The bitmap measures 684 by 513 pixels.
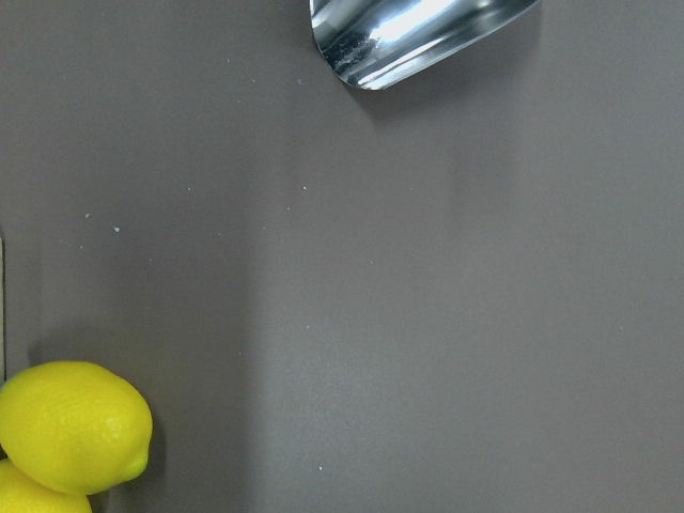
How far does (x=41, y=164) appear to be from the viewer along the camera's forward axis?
11.97 inches

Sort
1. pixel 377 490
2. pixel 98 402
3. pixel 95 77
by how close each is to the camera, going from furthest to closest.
pixel 377 490, pixel 95 77, pixel 98 402

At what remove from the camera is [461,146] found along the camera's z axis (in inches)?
11.93

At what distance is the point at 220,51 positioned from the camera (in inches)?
11.70

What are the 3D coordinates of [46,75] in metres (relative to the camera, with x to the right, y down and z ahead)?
(-0.180, -0.109, 0.299)

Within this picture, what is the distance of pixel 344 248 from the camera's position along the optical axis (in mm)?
309

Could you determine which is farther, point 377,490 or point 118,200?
point 377,490

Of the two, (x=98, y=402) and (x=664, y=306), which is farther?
(x=664, y=306)

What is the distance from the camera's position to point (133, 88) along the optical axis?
300 mm

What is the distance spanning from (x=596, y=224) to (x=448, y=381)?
13.6 centimetres

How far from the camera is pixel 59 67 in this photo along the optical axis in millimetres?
298

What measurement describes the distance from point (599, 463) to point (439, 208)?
0.200m

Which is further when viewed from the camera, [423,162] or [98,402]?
[423,162]

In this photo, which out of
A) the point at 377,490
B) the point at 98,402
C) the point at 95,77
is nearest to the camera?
the point at 98,402

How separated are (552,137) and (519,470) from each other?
0.710 feet

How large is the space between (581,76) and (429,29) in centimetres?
10.3

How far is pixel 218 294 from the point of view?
12.30 inches

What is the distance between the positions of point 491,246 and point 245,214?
155mm

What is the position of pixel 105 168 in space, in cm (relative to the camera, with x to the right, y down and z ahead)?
(-14.7, -5.3, 30.4)

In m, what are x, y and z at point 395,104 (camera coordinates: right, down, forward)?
(0.032, -0.092, 0.300)

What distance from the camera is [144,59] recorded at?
0.298 metres

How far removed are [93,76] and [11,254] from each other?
123mm

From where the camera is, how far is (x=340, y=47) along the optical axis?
0.285 metres
